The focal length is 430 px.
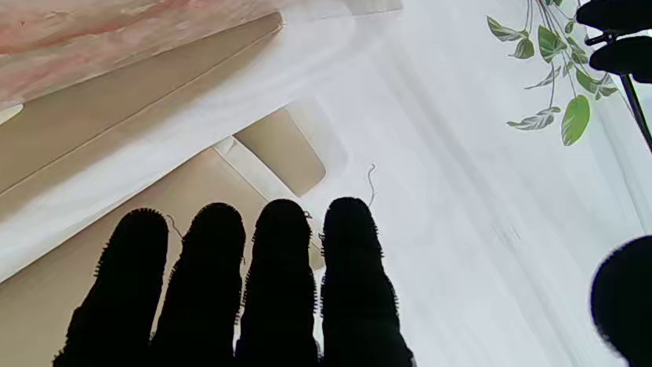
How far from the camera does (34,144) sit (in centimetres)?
42.6

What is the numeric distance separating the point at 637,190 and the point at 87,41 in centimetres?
120.6

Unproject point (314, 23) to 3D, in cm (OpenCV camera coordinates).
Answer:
(-2.0, -25.0, 66.8)

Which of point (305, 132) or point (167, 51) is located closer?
point (167, 51)

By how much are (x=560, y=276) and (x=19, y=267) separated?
3.152 ft

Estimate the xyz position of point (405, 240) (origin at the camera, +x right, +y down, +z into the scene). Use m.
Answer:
(0.130, 0.095, 0.743)

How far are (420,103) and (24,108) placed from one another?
0.606m

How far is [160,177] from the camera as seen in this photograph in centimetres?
50.2

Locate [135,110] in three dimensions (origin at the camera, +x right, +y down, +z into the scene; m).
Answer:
(-0.228, -0.087, 0.488)

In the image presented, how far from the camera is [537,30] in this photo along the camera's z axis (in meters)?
0.989

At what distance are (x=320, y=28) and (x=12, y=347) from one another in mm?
576

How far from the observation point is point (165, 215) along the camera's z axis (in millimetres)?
496

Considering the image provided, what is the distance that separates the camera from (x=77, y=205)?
0.435m

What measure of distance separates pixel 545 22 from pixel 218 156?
2.766ft

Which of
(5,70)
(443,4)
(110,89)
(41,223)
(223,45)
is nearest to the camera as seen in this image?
(5,70)

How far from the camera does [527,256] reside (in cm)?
90.1

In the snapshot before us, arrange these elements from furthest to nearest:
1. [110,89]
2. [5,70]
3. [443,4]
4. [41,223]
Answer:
[443,4] > [110,89] > [41,223] > [5,70]

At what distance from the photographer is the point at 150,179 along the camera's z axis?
0.489 metres

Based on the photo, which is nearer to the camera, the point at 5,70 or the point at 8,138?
the point at 5,70

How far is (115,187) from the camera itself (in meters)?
0.461

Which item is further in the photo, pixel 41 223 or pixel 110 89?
pixel 110 89

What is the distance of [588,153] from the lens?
1014 millimetres

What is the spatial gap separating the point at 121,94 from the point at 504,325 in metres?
0.768
